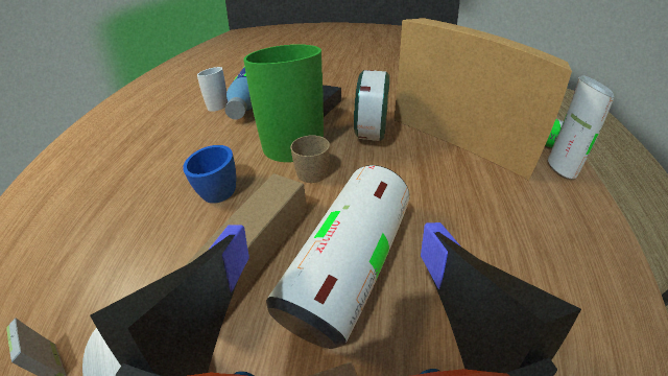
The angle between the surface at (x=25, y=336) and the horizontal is 90 deg.
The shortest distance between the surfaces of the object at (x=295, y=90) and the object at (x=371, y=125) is 3.6 centimetres.
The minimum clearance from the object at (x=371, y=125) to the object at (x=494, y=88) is 1.3 centimetres.
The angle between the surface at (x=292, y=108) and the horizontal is 89 deg.
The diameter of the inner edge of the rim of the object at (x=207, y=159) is 4.4 centimetres.
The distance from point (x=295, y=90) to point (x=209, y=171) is 12.7 centimetres.
